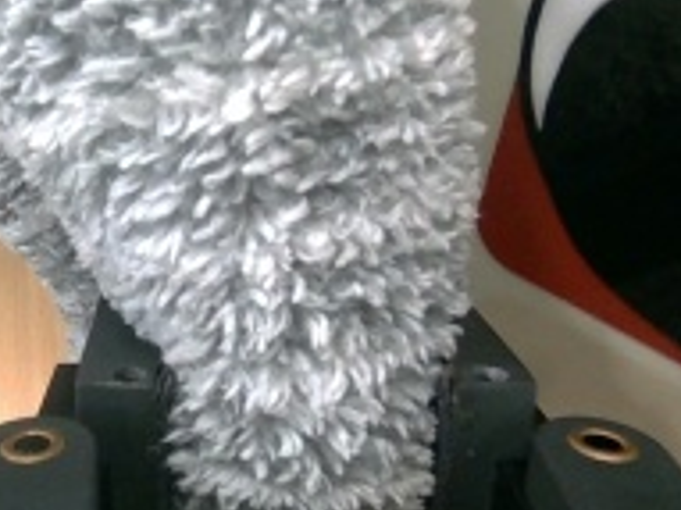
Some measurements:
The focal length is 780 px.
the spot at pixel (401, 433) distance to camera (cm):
8.2
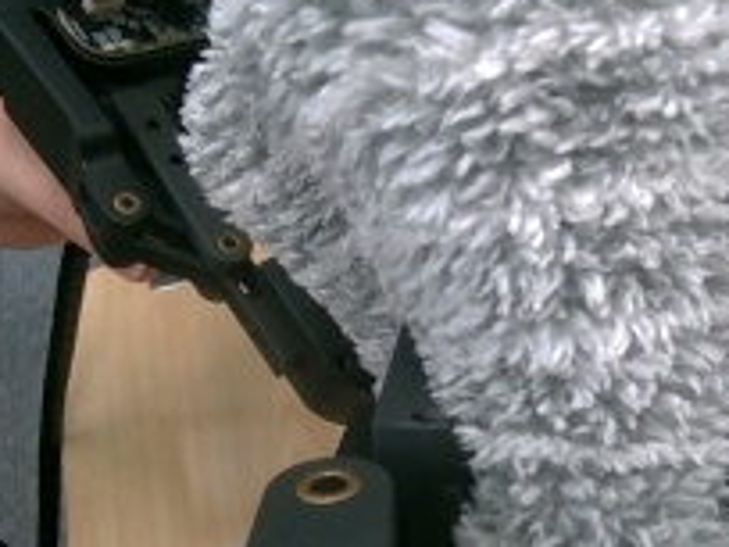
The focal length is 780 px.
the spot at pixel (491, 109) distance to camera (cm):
6.9
